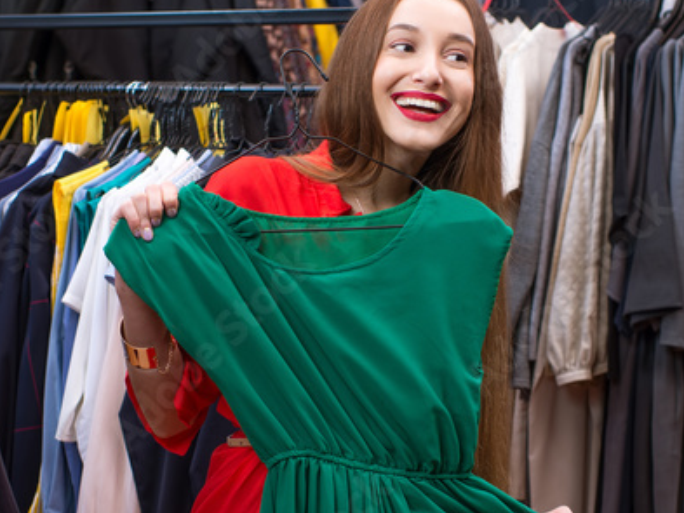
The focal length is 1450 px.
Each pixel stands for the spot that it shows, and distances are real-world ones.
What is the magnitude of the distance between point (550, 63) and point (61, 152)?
3.66ft

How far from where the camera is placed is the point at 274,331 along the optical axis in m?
1.84

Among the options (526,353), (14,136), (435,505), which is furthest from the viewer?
(14,136)

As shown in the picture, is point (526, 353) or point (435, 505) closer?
point (435, 505)

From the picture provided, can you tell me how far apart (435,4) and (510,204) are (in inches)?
49.8

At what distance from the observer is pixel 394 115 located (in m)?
1.94

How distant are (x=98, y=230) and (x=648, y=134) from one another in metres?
1.22

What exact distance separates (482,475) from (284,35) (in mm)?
3140

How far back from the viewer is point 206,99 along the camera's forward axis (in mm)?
2788

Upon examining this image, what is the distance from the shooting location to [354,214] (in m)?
1.92

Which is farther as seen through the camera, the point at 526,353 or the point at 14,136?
the point at 14,136

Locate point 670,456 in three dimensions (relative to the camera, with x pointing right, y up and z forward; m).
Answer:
(0.70, -0.42, 3.04)

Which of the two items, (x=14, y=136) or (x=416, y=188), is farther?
(x=14, y=136)

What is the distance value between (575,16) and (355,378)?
3331mm

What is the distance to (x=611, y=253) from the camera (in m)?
3.09

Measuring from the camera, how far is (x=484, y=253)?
1.93 metres

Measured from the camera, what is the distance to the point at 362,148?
199cm

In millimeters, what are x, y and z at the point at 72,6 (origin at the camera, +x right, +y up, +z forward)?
(-933, 864, 5110)

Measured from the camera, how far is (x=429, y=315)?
1.88 m

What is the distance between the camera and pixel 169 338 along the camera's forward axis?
6.33 ft

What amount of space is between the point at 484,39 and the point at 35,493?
1308mm

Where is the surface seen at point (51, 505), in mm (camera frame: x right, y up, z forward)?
(-535, -459, 2659)

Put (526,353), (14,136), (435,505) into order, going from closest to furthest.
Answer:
(435,505), (526,353), (14,136)
